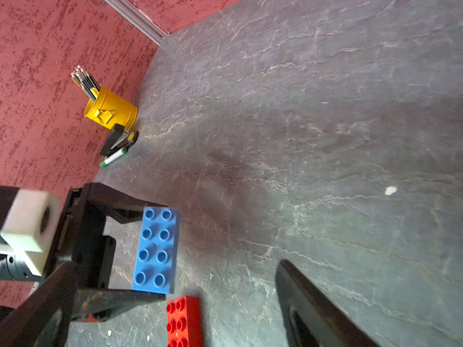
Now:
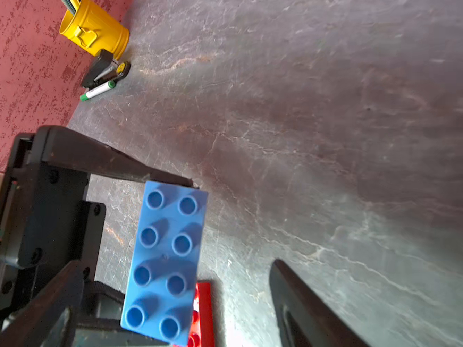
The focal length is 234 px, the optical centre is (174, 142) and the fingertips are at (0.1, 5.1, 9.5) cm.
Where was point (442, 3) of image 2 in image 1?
[323, 67]
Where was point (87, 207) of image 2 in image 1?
[105, 239]
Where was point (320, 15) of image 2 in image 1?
[259, 82]
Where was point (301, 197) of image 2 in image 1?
[255, 211]
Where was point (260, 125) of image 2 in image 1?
[227, 163]
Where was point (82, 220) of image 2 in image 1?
[101, 249]
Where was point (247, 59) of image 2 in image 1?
[217, 117]
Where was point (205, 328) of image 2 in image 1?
[193, 335]
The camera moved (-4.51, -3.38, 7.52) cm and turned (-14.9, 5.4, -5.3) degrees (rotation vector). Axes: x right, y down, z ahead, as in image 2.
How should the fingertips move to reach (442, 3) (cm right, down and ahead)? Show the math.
Match in image 1: (323, 67)
Lens distortion: small
With the camera's turn undone = (323, 67) rotated by (14.9, -5.4, 5.3) degrees = (318, 14)
Shift in x = 318 - 442 = -124 px
Pixels from centre = 318 - 174 = 144 px
Depth = (focal length * move right - pixels from centre * move ahead) / shift = (234 * (-4.51) - 144 * 7.52) / (-124) = (-1055.34 - 1082.88) / (-124) = -2138.22 / (-124) = 17.2 cm
Right of the camera ≈ 19.8 cm
Down from the camera ≈ -9.5 cm
Offset = (right, down, depth) - fingertips = (19.8, -9.5, 17.2) - (0.1, 5.1, 9.5) = (19.7, -14.6, 7.7) cm
Would closing now pinch that exact spot? no
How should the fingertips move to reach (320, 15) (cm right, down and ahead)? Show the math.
Match in image 1: (259, 82)
Lens distortion: small
With the camera's turn undone = (259, 82) rotated by (14.9, -5.4, 5.3) degrees = (250, 22)
Shift in x = 250 - 320 = -70 px
Pixels from centre = 250 - 174 = 76 px
Depth = (focal length * move right - pixels from centre * move ahead) / shift = (234 * (-4.51) - 76 * 7.52) / (-70) = (-1055.34 - 571.52) / (-70) = -1626.86 / (-70) = 23.2 cm
Right of the camera ≈ 14.5 cm
Down from the camera ≈ -11.7 cm
Offset = (right, down, depth) - fingertips = (14.5, -11.7, 23.2) - (0.1, 5.1, 9.5) = (14.4, -16.8, 13.7) cm
Would closing now pinch that exact spot? no
